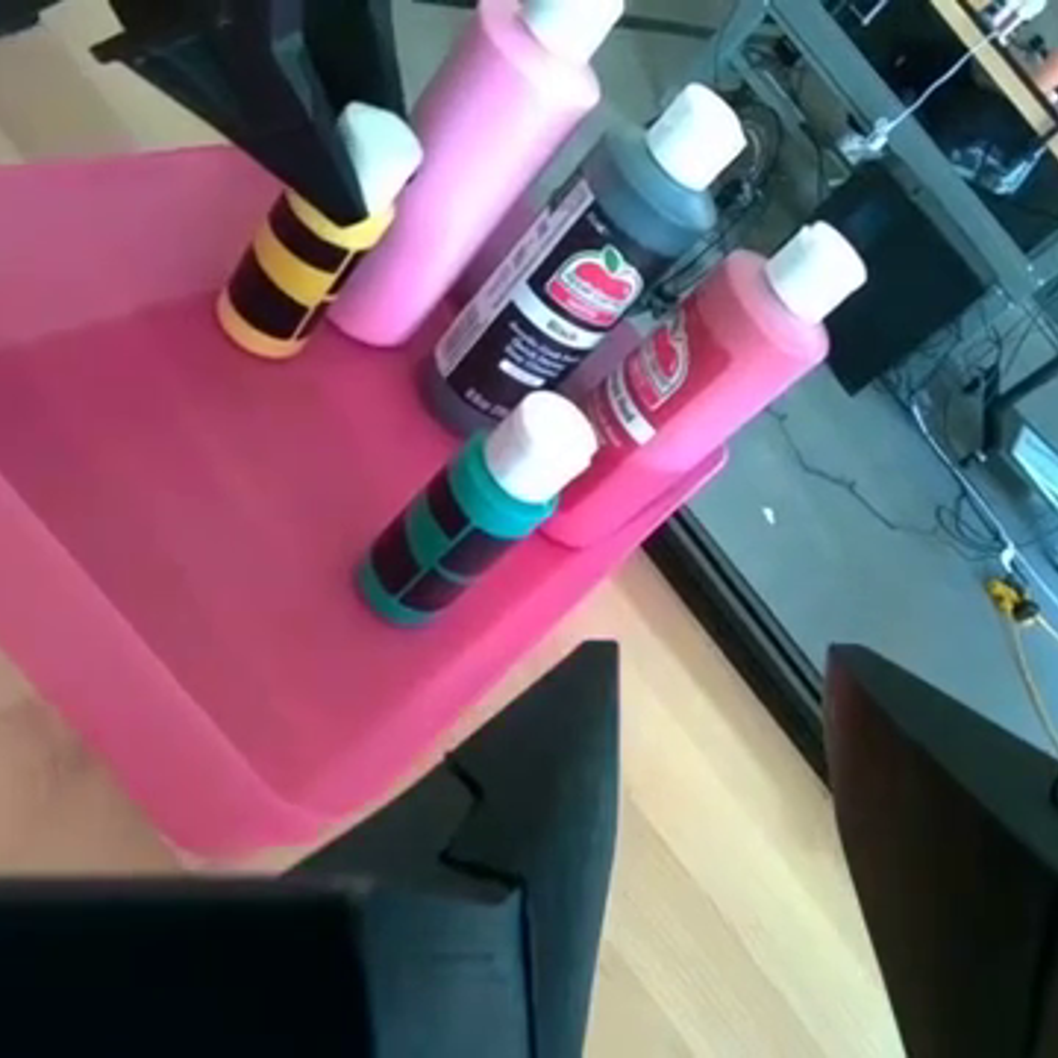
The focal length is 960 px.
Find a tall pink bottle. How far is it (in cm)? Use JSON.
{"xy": [742, 339], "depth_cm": 32.8}
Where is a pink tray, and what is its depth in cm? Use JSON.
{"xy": [139, 483], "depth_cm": 29.7}
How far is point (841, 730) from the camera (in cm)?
9.7
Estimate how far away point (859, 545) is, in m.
2.36
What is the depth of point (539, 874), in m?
0.06
